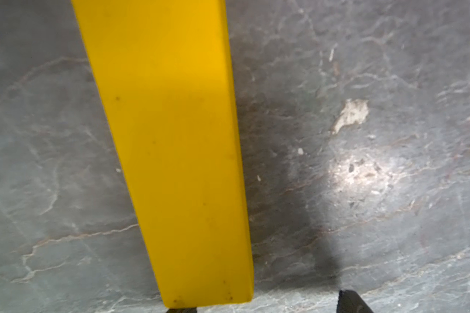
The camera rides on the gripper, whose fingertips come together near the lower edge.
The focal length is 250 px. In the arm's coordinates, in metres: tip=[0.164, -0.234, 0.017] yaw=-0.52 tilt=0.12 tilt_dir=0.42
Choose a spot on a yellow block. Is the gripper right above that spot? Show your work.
Yellow block: pixel (167, 130)
Going straight down, the gripper lands at: (266, 295)
Gap right in the image ≈ -0.024 m
Gap up in the image ≈ 0.068 m
Image right, in the arm's axes = (cos(yaw), sin(yaw)) = (cos(-0.52), sin(-0.52)) = (0.868, -0.497)
Image up, in the arm's axes = (-sin(yaw), cos(yaw)) = (0.497, 0.868)
Move = gap right × image right + gap up × image up = -0.024 × (0.868, -0.497) + 0.068 × (0.497, 0.868) = (0.013, 0.071) m
New position = tip + move = (0.164, -0.234) + (0.013, 0.071) = (0.177, -0.163) m
Length of the move = √(0.013² + 0.071²) = 0.072 m
Lined up (within 0.02 m)? 0.072 ≥ 0.02, so no
